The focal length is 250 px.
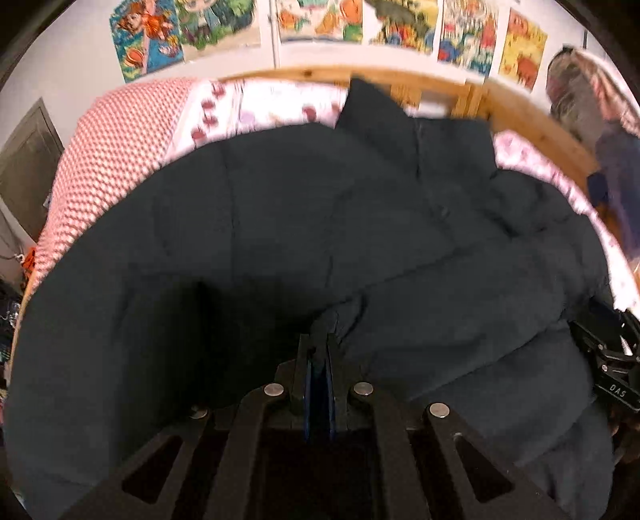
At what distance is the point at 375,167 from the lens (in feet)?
0.643

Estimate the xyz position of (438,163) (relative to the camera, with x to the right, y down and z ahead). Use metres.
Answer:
(0.130, -0.122, 0.219)

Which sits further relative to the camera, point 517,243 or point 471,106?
point 471,106

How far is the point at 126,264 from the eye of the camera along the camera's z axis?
0.143m

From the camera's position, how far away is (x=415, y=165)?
0.212 meters

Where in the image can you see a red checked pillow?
(107, 152)

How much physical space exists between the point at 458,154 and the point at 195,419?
314 millimetres

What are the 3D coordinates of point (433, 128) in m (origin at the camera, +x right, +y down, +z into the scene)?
(0.136, -0.174, 0.223)

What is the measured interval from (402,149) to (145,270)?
0.249 m

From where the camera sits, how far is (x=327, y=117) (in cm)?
26.9

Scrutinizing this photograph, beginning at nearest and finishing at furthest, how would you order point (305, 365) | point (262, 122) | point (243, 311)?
point (305, 365)
point (243, 311)
point (262, 122)

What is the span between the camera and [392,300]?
17.1cm

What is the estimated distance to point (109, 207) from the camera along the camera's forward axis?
148 mm

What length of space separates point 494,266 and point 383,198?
0.395ft

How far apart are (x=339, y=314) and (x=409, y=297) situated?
0.053m

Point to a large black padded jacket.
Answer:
(300, 239)

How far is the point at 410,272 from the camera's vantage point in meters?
0.184

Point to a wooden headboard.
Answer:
(440,81)

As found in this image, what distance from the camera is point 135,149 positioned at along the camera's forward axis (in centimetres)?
17.6
